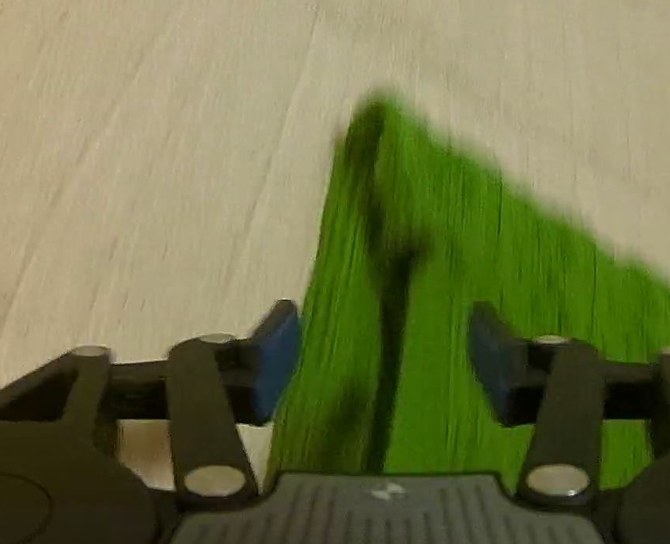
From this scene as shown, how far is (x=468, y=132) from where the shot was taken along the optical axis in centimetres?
31.7

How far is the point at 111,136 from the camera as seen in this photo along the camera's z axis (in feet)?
0.689

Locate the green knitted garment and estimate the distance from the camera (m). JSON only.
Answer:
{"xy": [478, 268], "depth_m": 0.237}

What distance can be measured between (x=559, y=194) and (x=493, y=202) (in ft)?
0.371

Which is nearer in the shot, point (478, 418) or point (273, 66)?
point (478, 418)

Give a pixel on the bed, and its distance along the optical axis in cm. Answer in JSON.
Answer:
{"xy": [124, 64], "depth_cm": 22.2}

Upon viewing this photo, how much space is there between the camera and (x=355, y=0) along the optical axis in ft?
1.011

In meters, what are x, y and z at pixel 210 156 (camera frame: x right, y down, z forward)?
(-0.051, -0.046, 0.230)

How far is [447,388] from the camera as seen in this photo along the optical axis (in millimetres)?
214

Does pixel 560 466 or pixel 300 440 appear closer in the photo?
pixel 560 466

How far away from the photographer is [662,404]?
0.264ft

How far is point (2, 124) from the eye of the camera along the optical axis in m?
0.188

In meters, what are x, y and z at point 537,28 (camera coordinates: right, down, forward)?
(0.157, -0.189, 0.403)

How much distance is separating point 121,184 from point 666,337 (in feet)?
0.923

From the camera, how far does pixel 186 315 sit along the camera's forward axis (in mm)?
204

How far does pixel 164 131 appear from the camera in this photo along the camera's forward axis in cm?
22.2

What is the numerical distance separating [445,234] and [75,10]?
0.616ft

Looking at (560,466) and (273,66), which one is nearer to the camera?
(560,466)

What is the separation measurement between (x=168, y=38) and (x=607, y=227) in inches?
11.63
